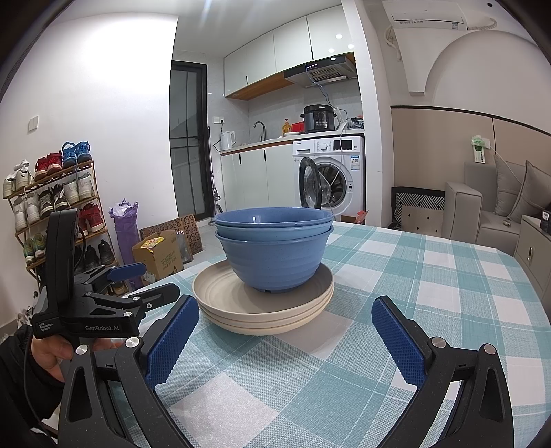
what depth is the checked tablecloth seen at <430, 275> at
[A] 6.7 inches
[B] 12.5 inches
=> B
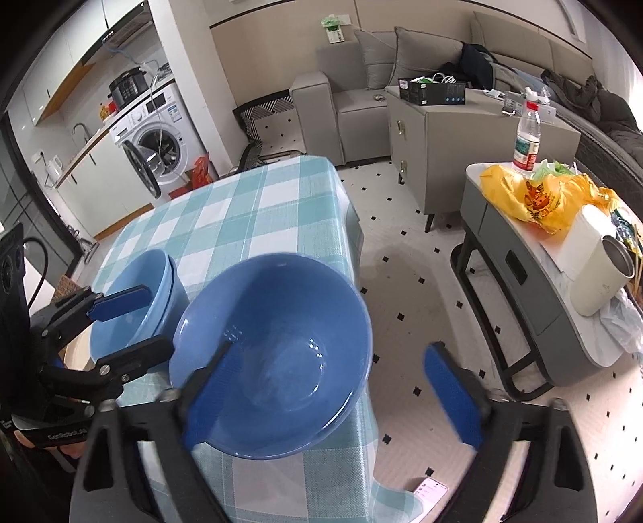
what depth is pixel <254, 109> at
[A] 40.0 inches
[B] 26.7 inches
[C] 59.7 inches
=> C
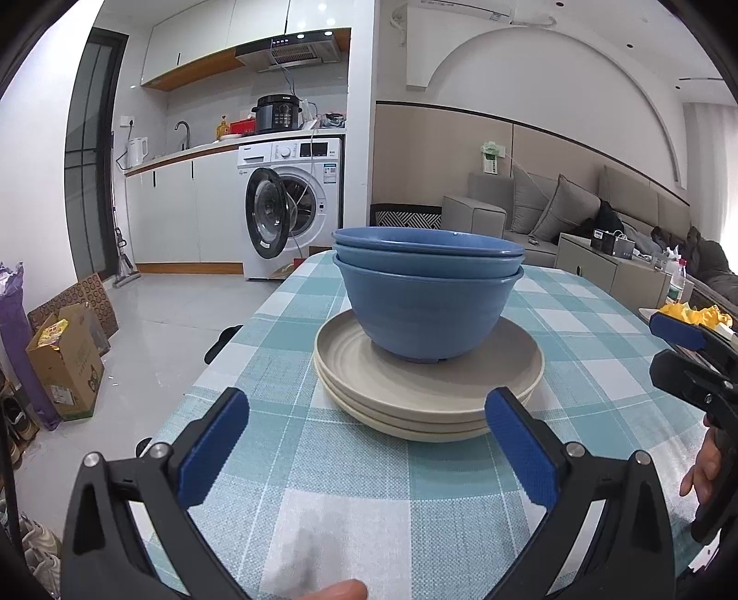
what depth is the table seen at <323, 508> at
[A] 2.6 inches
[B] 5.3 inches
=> B
